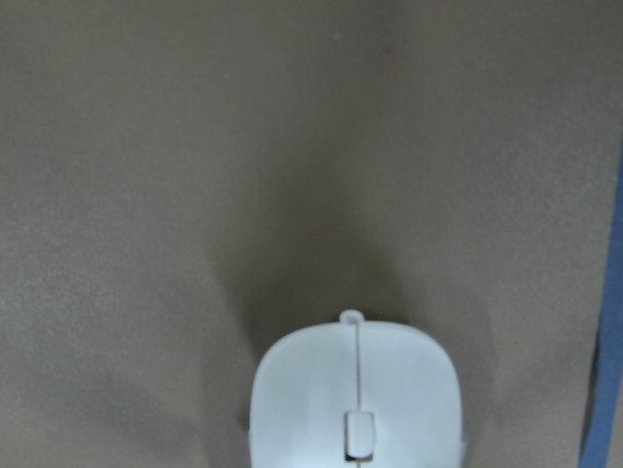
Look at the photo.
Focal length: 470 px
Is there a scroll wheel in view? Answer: Yes, there is.
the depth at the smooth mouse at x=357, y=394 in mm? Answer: ~120 millimeters.
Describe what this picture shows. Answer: A white computer mouse with a scroll wheel sits on a dull brownish-grey surface, with a blue strip along the right side.
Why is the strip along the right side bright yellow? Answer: The strip on the right side is blue, not yellow.
